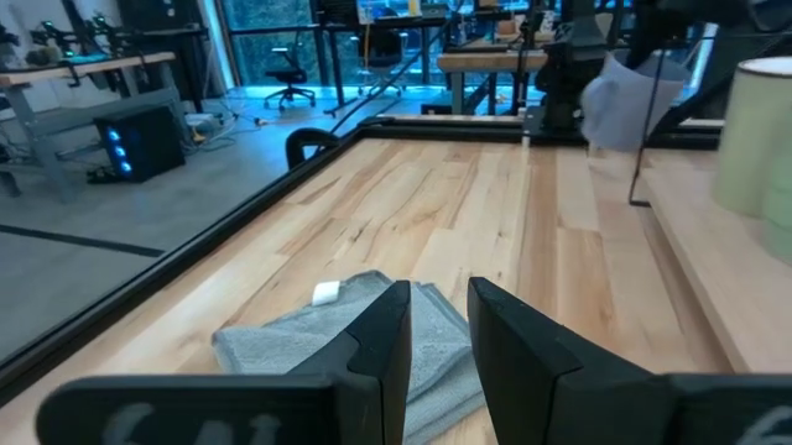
**Question:** What's the offset between my fingertips and the grey cloth seen at (x=265, y=350), per axis of my own frame? Roughly is fine.
**Answer:** Left: 10 cm; down: 12 cm; forward: 13 cm.

